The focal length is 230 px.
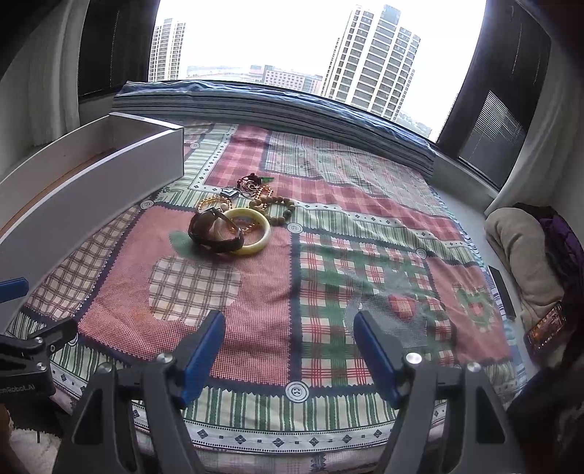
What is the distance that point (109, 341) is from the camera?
6.26 inches

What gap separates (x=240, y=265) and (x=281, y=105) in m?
0.554

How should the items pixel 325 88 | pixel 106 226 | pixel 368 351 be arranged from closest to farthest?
1. pixel 368 351
2. pixel 106 226
3. pixel 325 88

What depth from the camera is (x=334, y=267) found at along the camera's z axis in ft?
0.997

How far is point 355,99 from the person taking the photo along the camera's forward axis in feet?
2.208

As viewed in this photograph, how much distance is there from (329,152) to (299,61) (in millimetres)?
405

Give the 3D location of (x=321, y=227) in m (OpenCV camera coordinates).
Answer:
(0.052, -0.040, 0.357)

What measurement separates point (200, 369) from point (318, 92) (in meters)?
0.878

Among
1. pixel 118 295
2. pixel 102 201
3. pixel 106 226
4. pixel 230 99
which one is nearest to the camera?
pixel 118 295

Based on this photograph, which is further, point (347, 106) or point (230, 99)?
point (347, 106)

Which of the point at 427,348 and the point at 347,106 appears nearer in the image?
the point at 427,348

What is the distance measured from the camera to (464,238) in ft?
1.484

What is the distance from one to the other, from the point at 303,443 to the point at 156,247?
285 millimetres

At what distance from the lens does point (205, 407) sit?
0.156 m

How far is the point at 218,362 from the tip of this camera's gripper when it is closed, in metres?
0.114

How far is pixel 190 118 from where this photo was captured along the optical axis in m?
0.577

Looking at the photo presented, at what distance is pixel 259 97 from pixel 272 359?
0.679 meters

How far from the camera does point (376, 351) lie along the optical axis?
0.082 m

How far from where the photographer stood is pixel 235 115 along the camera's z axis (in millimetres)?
587

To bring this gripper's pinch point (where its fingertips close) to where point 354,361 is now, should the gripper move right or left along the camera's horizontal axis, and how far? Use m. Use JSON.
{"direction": "right", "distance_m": 0.072}

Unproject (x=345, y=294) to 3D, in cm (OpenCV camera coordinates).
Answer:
(7.3, 5.5, 27.9)

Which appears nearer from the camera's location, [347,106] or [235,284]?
[235,284]

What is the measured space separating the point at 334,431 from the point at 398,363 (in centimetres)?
15.7

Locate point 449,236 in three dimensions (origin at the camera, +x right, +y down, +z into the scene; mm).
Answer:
(392, -39, 443)

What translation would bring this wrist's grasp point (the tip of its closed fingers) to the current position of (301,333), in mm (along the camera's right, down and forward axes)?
(13, 50, 99)

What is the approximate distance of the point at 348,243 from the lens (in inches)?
13.77

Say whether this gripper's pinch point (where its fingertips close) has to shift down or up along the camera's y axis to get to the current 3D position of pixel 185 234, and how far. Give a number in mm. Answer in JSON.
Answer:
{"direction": "up", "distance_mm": 61}
